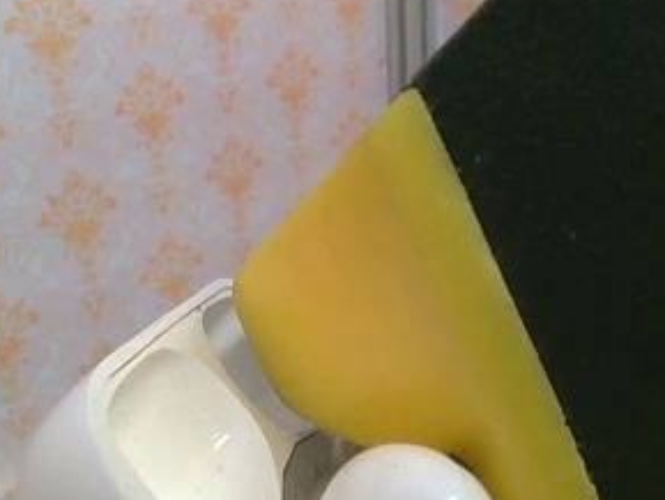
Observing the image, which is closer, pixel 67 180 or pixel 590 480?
pixel 590 480

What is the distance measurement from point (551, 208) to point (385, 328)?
0.058 feet

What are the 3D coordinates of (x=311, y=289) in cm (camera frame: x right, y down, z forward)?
(-0.2, 0.3, 7.4)

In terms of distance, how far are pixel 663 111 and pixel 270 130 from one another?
2.329 ft

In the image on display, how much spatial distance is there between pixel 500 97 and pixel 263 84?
69.7 centimetres

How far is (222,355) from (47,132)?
1.834 feet

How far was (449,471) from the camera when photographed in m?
0.065

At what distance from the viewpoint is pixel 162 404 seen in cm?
7.1

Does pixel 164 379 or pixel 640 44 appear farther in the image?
pixel 164 379

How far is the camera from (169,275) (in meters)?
0.698

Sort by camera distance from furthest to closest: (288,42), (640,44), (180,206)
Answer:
1. (288,42)
2. (180,206)
3. (640,44)

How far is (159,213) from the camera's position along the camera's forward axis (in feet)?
2.243

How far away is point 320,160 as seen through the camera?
0.803 m

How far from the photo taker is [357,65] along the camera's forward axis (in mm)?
817

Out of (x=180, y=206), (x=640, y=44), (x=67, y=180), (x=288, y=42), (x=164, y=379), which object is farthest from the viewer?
(x=288, y=42)

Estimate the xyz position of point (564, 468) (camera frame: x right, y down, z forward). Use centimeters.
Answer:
(1.6, 1.5, 6.2)

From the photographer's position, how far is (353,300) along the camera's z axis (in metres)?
0.070

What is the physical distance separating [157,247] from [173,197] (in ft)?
0.131

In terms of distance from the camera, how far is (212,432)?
7.3 centimetres

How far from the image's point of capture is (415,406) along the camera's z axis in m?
0.070

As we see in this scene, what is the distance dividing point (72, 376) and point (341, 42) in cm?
36.2

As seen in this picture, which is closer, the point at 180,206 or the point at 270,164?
the point at 180,206

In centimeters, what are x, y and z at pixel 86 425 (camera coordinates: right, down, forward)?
(-1.5, 1.1, 5.7)
